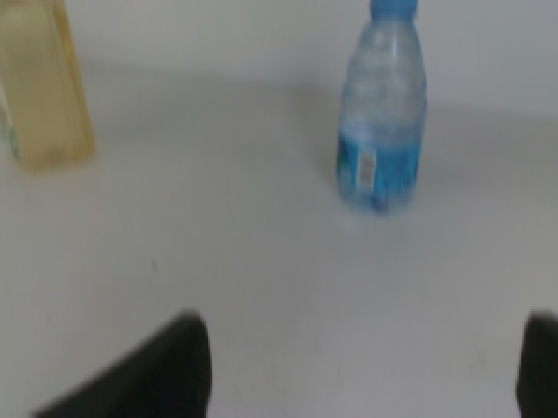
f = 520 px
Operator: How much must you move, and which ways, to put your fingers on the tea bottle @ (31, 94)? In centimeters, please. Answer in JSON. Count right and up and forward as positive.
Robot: {"right_cm": -24, "up_cm": 1, "forward_cm": 31}
